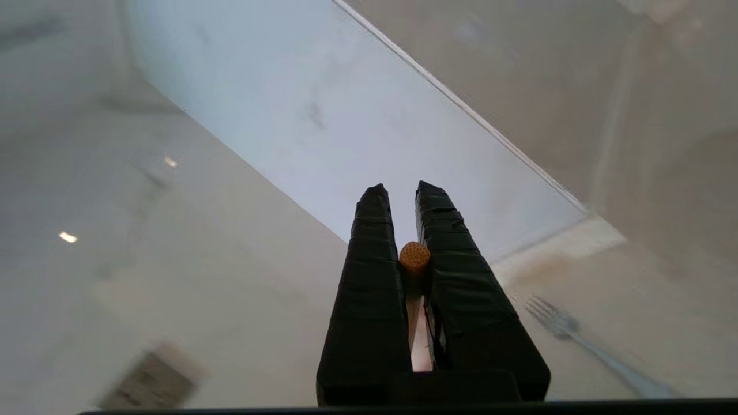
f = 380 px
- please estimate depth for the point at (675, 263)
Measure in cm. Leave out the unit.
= 32.1
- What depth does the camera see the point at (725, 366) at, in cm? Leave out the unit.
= 24.0
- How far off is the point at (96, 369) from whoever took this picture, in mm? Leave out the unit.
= 551
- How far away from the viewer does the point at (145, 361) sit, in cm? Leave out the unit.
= 57.5
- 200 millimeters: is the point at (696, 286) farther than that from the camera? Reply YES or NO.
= YES
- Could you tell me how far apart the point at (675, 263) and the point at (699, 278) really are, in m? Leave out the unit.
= 0.030
